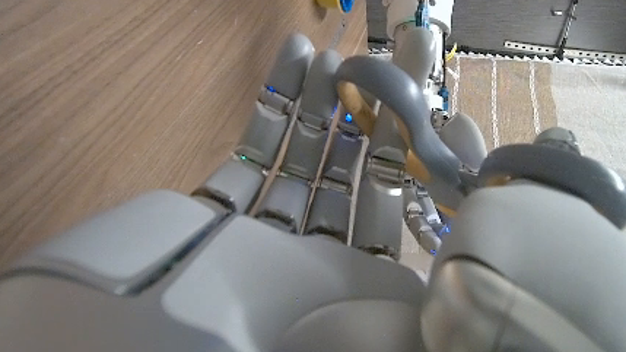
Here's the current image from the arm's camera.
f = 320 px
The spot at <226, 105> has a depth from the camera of 38.5cm.
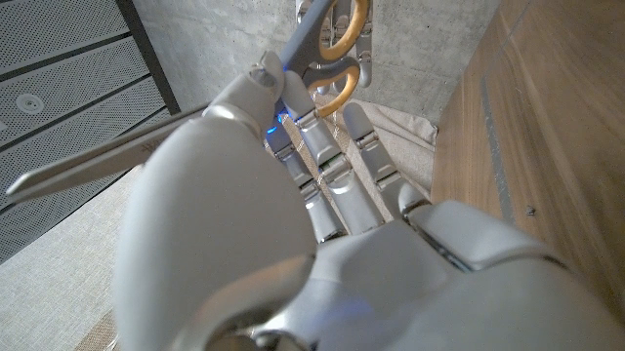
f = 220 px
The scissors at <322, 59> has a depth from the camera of 13.9cm.
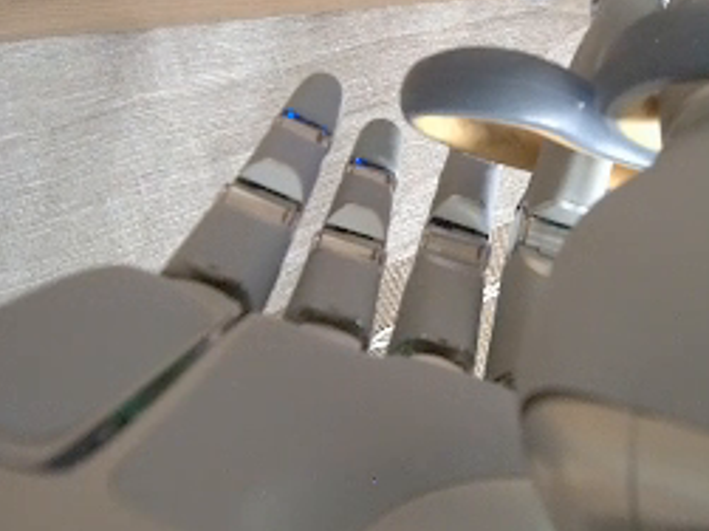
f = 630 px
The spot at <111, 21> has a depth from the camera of 53.8cm.
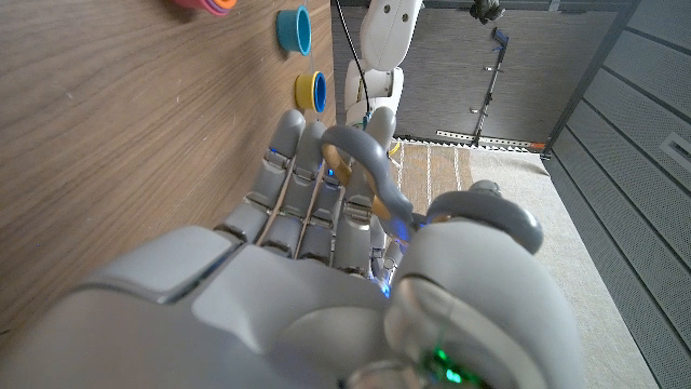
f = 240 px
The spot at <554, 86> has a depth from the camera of 173.7cm.
